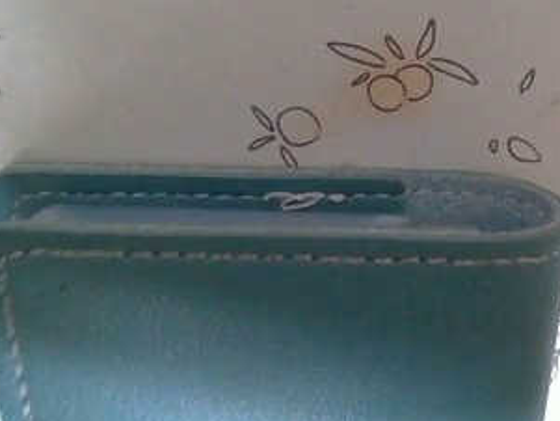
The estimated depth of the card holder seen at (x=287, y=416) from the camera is 91 millimetres.
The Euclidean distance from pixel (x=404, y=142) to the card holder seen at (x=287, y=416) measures 39 millimetres.
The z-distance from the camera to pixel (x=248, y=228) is 84 millimetres.
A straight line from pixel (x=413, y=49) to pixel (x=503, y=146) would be 18 millimetres long.
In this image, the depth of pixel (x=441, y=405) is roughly 88 millimetres.
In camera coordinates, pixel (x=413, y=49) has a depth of 93 millimetres.
